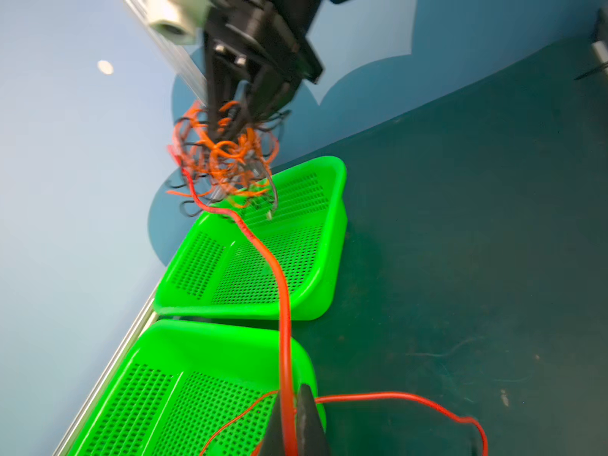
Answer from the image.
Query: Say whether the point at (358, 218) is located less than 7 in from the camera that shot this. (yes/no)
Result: No.
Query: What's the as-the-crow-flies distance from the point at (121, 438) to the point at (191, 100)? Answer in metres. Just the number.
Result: 0.685
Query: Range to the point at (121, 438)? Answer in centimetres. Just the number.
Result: 34.3
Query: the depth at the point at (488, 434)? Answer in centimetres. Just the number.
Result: 20.3
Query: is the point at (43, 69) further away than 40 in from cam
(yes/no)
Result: No.
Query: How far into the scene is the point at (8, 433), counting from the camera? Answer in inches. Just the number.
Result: 13.4
